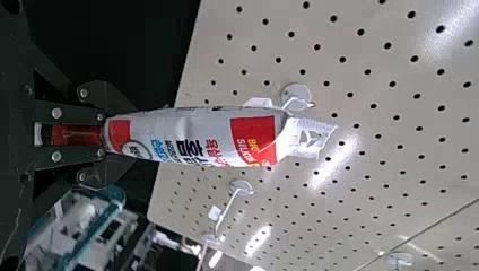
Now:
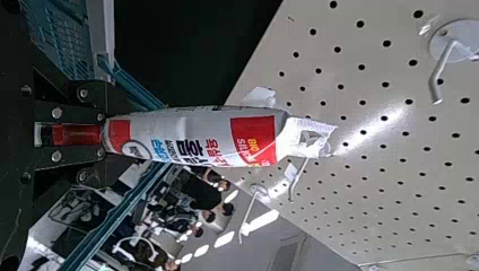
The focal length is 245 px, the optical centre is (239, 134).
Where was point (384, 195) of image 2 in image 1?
[306, 218]
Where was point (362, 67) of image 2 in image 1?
hidden
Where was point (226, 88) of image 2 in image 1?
hidden
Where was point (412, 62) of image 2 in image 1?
hidden
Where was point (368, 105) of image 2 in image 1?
hidden
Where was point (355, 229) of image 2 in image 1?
[300, 256]
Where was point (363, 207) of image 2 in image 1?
[296, 232]
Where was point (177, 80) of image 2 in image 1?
hidden
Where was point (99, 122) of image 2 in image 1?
on the gripper
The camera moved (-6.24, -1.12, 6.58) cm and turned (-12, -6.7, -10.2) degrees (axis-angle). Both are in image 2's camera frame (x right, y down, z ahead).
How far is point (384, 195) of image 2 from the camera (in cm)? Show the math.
In image 1: (306, 218)
Lens distortion: small
Corrected for the turn = (306, 218) rotated by (12, 6.7, 10.2) degrees = (322, 179)
Disparity in x = 322 - 384 = -62 px
Pixels from centre = 322 - 239 = 83 px
Depth = (focal length * move right - pixels from centre * move ahead) / disparity = (245 * (-6.24) - 83 * 6.58) / (-62) = (-1528.8 - 546.14) / (-62) = -2074.94 / (-62) = 33.5 cm
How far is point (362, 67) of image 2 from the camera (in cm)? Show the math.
In image 1: hidden, so can't triangulate
Depth ≈ 23.5 cm
